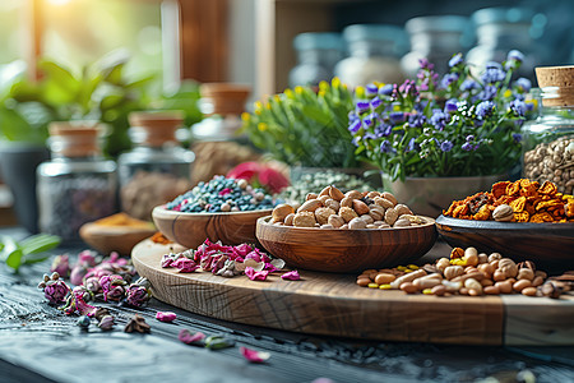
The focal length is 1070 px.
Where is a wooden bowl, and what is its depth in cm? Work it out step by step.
Position in the image: (346, 245)
Edge pixels: (259, 241), (431, 245)
Span in pixels = √((431 − 259)² + (245 − 241)²) = 172 px
Physical span ≈ 13.7 cm
Distance from the camera = focal length × physical span ÷ span in pixels = 1070 × 13.7 ÷ 172 = 85.2 cm
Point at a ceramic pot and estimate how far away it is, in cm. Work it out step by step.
Position in the image: (436, 190)
Edge pixels: (387, 190), (507, 178)
Span in pixels = √((507 − 387)² + (190 − 178)²) = 121 px
Physical span ≈ 11.0 cm
Distance from the camera = focal length × physical span ÷ span in pixels = 1070 × 11.0 ÷ 121 = 97.3 cm
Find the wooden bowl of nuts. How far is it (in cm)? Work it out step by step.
Position in the image: (346, 231)
Edge pixels: (257, 232), (435, 231)
Span in pixels = √((435 − 257)² + (232 − 231)²) = 178 px
Physical span ≈ 14.3 cm
Distance from the camera = focal length × physical span ÷ span in pixels = 1070 × 14.3 ÷ 178 = 86.0 cm
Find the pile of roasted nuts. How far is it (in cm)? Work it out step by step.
Position in the image: (347, 211)
Edge pixels: (273, 211), (424, 220)
Span in pixels = √((424 − 273)² + (220 − 211)²) = 151 px
Physical span ≈ 12.4 cm
Distance from the camera = focal length × physical span ÷ span in pixels = 1070 × 12.4 ÷ 151 = 87.9 cm
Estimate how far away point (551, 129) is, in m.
0.938
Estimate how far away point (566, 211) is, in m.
0.839
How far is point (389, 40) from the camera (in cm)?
128.5
